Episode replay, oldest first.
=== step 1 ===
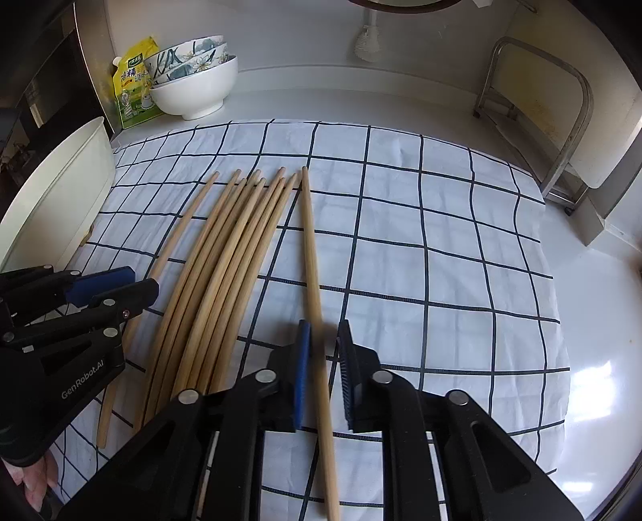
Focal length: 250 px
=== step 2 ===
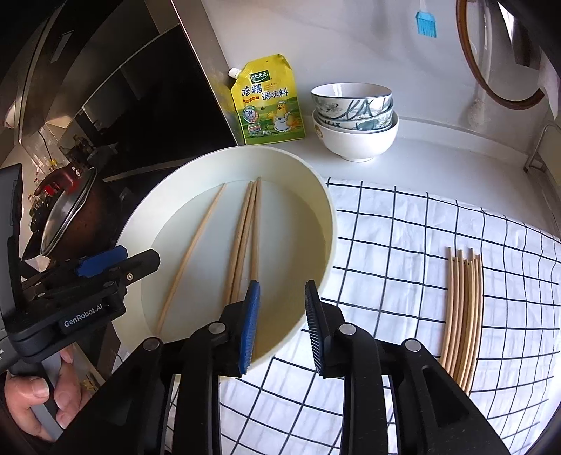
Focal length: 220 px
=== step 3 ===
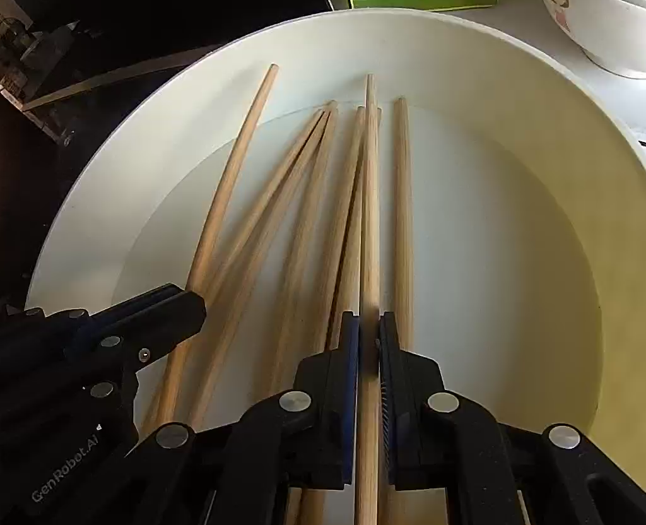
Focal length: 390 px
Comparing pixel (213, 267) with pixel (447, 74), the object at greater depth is pixel (213, 267).
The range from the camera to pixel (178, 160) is 22.6 centimeters.
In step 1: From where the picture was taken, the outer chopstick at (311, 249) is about 15.0 centimeters away.
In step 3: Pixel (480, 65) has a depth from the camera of 13.6 centimeters.
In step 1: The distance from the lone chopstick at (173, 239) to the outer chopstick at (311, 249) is 10.5 centimeters.
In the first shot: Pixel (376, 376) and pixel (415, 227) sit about 11.8 centimeters from each other.
